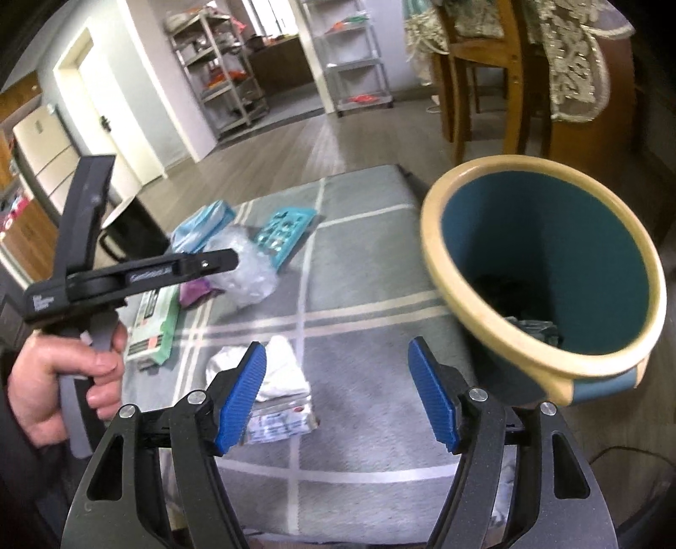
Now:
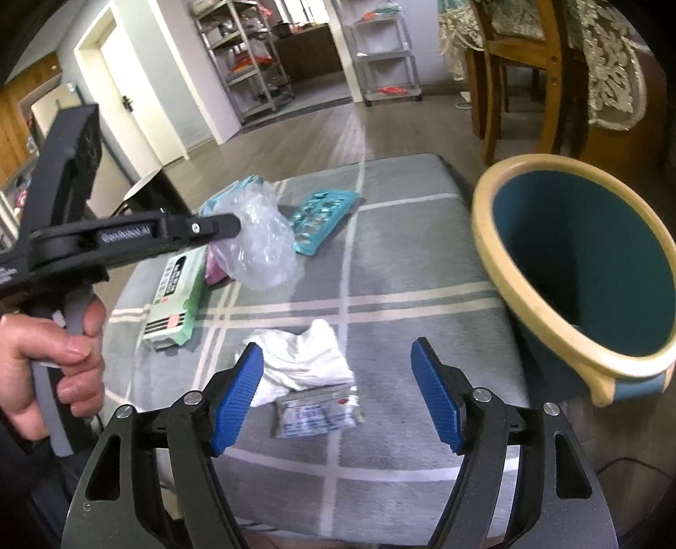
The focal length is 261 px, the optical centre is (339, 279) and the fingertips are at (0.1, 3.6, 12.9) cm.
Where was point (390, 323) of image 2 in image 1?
[342, 336]
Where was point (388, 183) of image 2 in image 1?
[346, 199]
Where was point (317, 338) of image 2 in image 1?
[277, 353]
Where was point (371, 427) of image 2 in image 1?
[326, 433]
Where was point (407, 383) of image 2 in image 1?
[358, 392]
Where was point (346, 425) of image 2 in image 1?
[302, 431]
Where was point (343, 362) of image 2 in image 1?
[300, 374]
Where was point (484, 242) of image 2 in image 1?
[429, 253]
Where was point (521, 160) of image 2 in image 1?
[475, 164]
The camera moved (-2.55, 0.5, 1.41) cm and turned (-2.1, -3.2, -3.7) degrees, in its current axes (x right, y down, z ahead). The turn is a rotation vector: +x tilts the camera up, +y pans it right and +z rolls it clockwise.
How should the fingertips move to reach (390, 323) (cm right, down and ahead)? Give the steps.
In image 1: (342, 336)
Lens distortion: small
Without the rotation = (342, 336) rotated by (2.1, 3.2, 3.7) degrees = (353, 327)
Disparity in x = 353 - 390 = -37 px
Pixels from centre = 353 - 339 = 14 px
Depth = (focal length * move right - pixels from centre * move ahead) / disparity = (261 * (-2.55) - 14 * 1.41) / (-37) = (-665.55 - 19.74) / (-37) = -685.29 / (-37) = 18.5 cm
Right of the camera = (x - centre x) * depth / focal length = (390 - 339) * 18.5 / 261 = 3.6 cm
Down from the camera = (y - centre y) * depth / focal length = (323 - 279) * 18.5 / 261 = 3.1 cm
Offset = (right, down, depth) - fingertips = (3.6, 3.1, 18.5) - (0.1, 3.6, 12.9) = (3.5, -0.5, 5.6) cm
Between the fingers? no
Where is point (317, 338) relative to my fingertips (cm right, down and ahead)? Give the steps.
In image 1: (277, 353)
Lens distortion: too large to triangulate
Depth ~ 17.8 cm
Right of the camera = (x - centre x) * depth / focal length = (317 - 339) * 17.8 / 261 = -1.5 cm
Down from the camera = (y - centre y) * depth / focal length = (338 - 279) * 17.8 / 261 = 4.0 cm
Offset = (right, down, depth) - fingertips = (-1.5, 4.0, 17.8) - (0.1, 3.6, 12.9) = (-1.6, 0.4, 4.9) cm
Between the fingers? no
